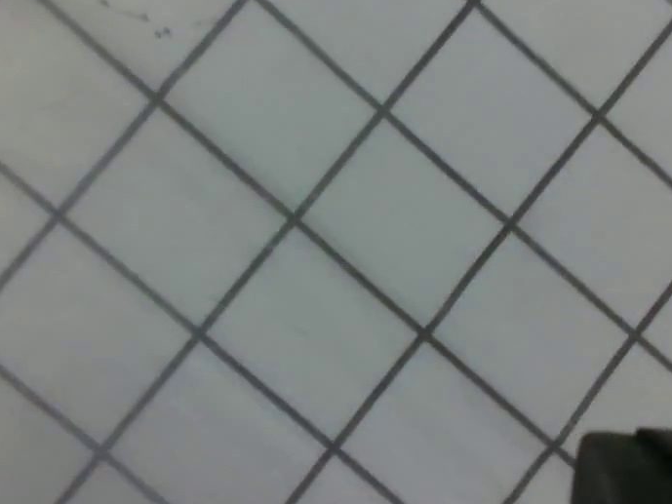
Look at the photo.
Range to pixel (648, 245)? 25.9 centimetres
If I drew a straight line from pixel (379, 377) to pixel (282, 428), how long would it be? 3.0 centimetres
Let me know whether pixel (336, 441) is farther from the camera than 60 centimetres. no
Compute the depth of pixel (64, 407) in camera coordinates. 23.0 centimetres
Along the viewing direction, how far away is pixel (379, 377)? 24.4 centimetres
